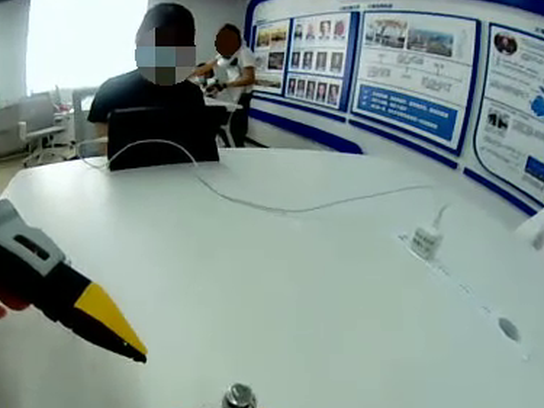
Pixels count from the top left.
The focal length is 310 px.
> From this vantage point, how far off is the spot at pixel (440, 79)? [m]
approx. 1.9 meters
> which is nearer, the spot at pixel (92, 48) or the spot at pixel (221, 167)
the spot at pixel (221, 167)
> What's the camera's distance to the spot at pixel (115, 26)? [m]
approx. 3.4 meters
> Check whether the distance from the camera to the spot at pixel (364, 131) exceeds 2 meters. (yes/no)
yes
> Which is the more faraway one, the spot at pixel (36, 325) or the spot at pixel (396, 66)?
the spot at pixel (396, 66)
